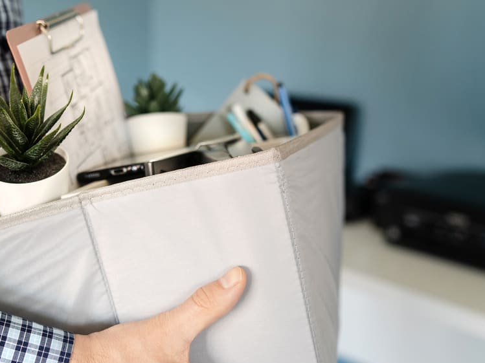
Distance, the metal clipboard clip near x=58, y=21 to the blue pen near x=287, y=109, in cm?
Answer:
23.8
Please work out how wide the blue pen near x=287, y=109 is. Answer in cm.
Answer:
0.8
